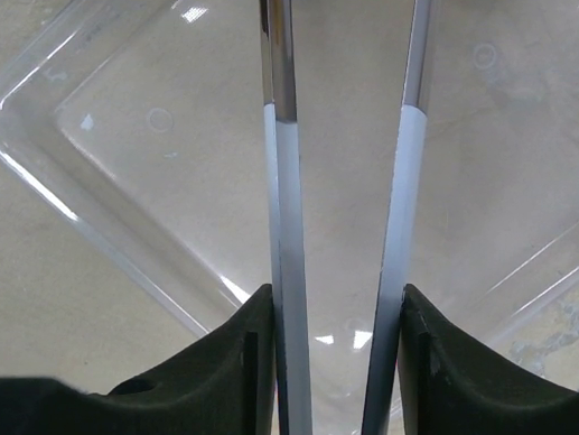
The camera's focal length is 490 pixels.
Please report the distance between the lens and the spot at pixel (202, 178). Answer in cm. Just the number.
23.4
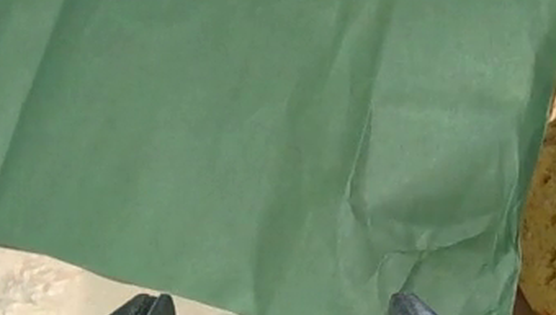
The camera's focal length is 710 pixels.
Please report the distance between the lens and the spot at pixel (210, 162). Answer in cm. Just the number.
23.6
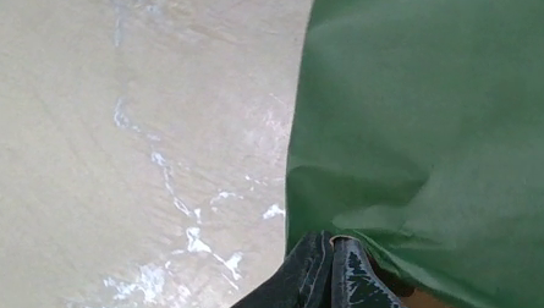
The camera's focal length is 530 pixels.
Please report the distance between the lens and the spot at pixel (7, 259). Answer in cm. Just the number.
33.8
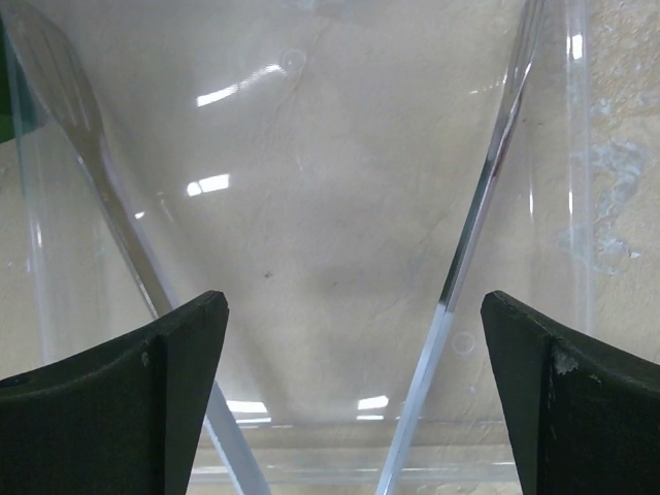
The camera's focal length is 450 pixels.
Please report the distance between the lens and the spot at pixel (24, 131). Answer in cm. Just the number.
22.4
